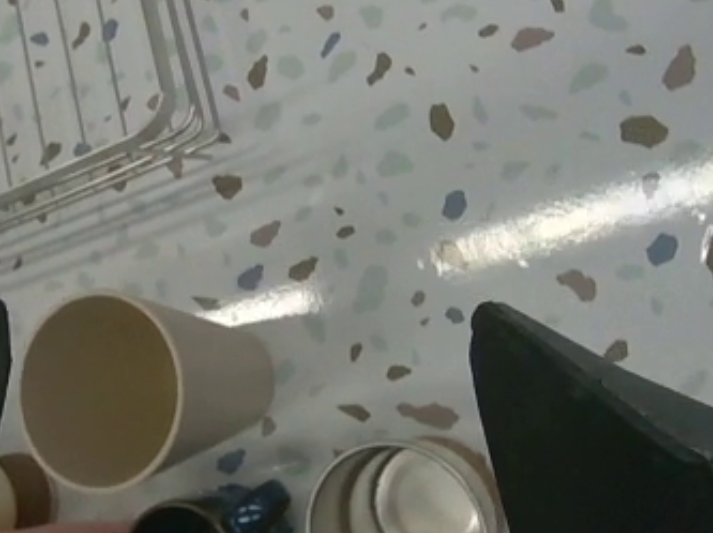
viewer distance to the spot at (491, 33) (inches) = 18
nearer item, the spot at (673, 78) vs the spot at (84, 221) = spot at (673, 78)
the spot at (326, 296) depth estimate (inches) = 18
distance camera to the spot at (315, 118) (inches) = 19
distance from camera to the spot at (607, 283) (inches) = 17
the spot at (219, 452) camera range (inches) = 19
